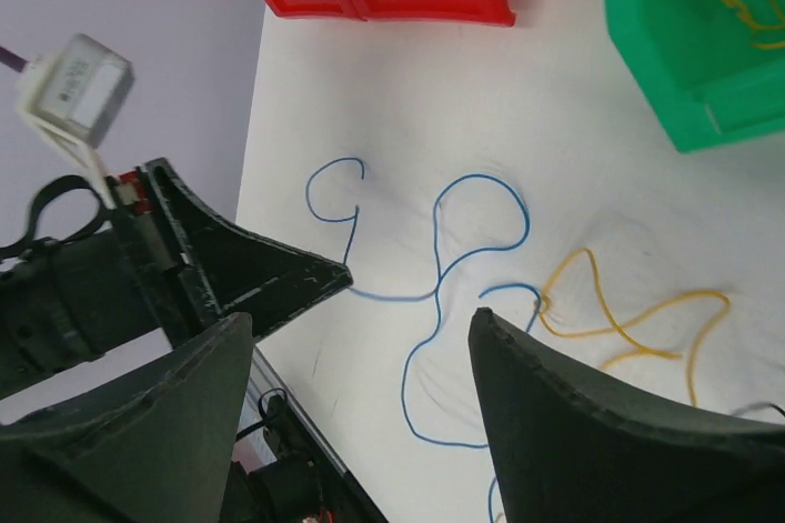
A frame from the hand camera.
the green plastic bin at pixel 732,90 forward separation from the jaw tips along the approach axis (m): 0.069
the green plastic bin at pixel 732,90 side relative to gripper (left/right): right
